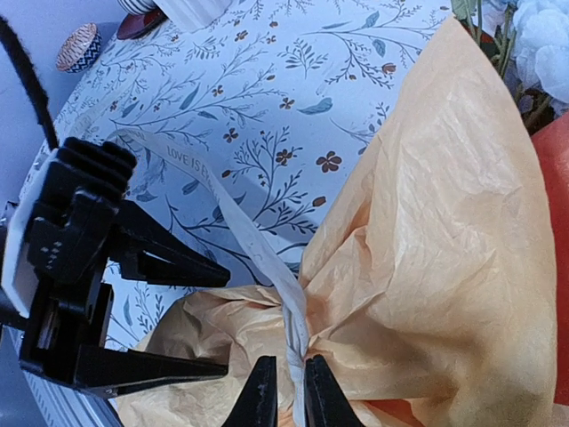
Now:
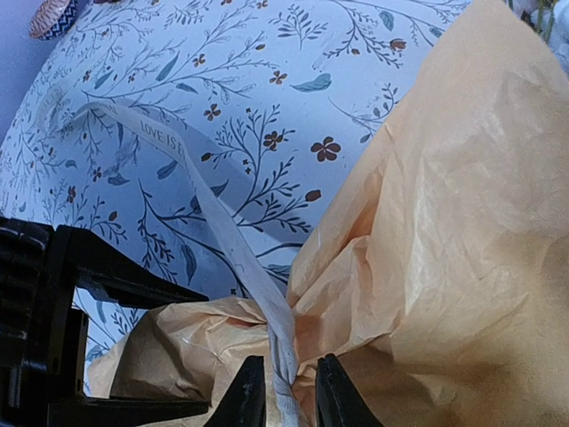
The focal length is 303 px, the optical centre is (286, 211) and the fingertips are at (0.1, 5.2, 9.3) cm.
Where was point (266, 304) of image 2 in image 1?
[281, 284]
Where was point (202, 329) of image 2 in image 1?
[223, 312]
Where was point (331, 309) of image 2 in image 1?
[337, 288]
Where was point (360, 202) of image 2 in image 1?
[359, 199]
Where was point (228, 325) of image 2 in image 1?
[248, 307]
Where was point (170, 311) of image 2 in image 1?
[194, 299]
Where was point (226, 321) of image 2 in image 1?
[245, 305]
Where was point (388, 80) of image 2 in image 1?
[381, 100]
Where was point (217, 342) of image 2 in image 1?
[236, 323]
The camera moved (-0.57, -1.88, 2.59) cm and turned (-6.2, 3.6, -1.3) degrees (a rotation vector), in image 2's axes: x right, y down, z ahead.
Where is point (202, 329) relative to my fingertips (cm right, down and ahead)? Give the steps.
Same point in image 1: (223, 312)
Lens distortion: large, but it mostly cancels out here
Without the rotation = (223, 312) rotated by (6.2, -3.6, 1.3) degrees = (203, 276)
Parallax in y = 276 - 329 = -53 px
Pixels from centre = 276 - 211 = 65 px
Depth = (focal length · move down - pixels from centre · move ahead) / parallax = (303 · (-1.88) - 65 · 2.59) / (-53) = (-569.64 - 168.35) / (-53) = -737.99 / (-53) = 13.9 cm
Right of the camera ≈ -4.2 cm
Down from the camera ≈ 5.8 cm
From the fingertips = (right, down, depth) - fingertips = (-4.2, 5.8, 13.9) - (0.1, 5.2, 9.3) = (-4.3, 0.6, 4.6) cm
Is that point where the fingertips would close? no
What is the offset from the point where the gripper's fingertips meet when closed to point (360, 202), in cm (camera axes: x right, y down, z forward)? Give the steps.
Same point in image 1: (359, 199)
Lens distortion: small
Without the rotation = (359, 199) rotated by (6.2, -3.6, 1.3) degrees = (340, 168)
Parallax in y = 168 - 202 = -34 px
Pixels from centre = 168 - 211 = -43 px
Depth = (focal length · move down - pixels from centre · move ahead) / parallax = (303 · (-1.88) - (-43) · 2.59) / (-34) = (-569.64 - (-111.37)) / (-34) = -458.27 / (-34) = 13.5 cm
Right of the camera = (x - centre x) · depth / focal length = (360 - 286) · 13.5 / 303 = 3.3 cm
Down from the camera = (y - centre y) · depth / focal length = (202 - 211) · 13.5 / 303 = -0.4 cm
From the fingertips = (right, down, depth) - fingertips = (3.3, -0.4, 13.5) - (0.1, 5.2, 9.3) = (3.2, -5.6, 4.2) cm
Is that point where the fingertips would close? no
